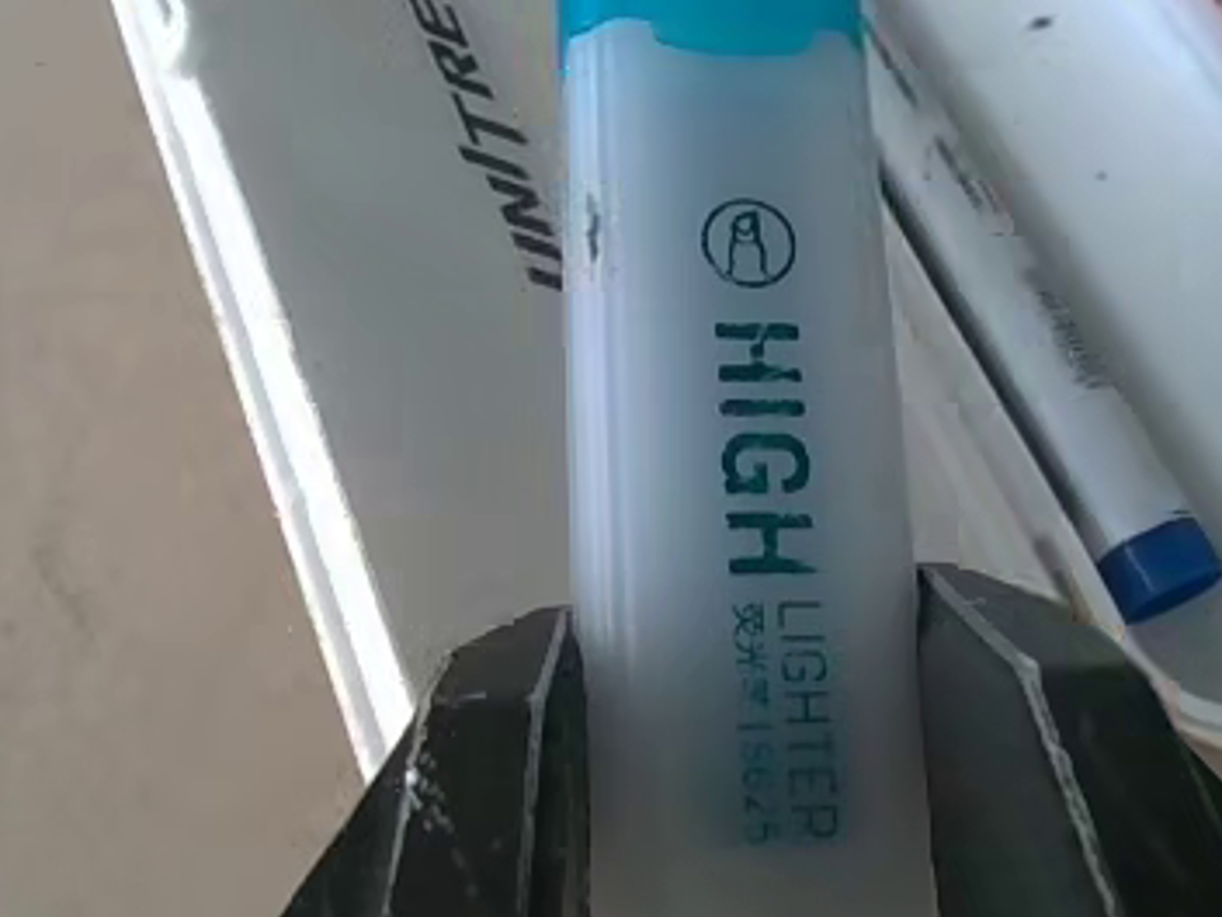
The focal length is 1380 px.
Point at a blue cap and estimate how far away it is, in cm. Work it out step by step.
Position in the image: (1168, 567)
Edge pixels: (1113, 593), (1209, 545)
Apparent size = sqrt((1209 - 1113)**2 + (593 - 545)**2) = 107 px
Actual size ~ 1.2 cm
Distance = focal length * actual size / apparent size = 1380 * 1.2 / 107 = 15.5 cm
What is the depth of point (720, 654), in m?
0.097
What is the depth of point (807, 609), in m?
0.097
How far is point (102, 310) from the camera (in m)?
0.170
